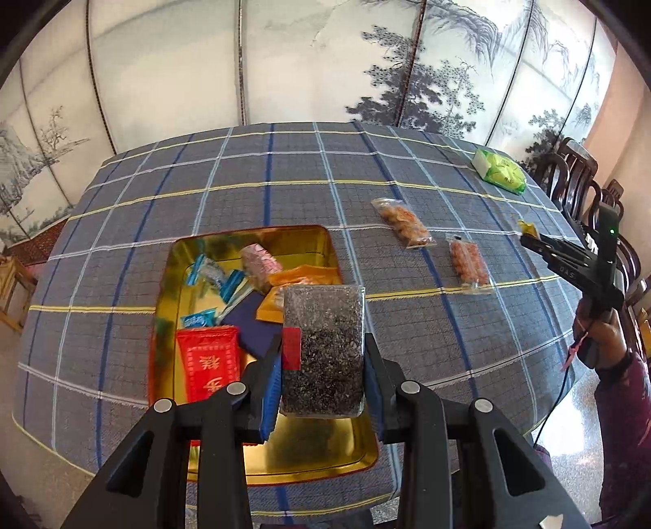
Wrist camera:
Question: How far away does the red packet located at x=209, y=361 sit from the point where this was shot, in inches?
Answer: 7.6in

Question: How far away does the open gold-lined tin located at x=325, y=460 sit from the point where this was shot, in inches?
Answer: 7.0in

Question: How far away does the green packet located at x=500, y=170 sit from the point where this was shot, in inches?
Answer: 17.4in

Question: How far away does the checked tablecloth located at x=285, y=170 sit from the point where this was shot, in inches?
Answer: 16.0in

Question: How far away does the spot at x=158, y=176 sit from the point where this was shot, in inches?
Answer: 15.3in

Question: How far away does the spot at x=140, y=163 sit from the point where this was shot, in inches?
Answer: 16.7in

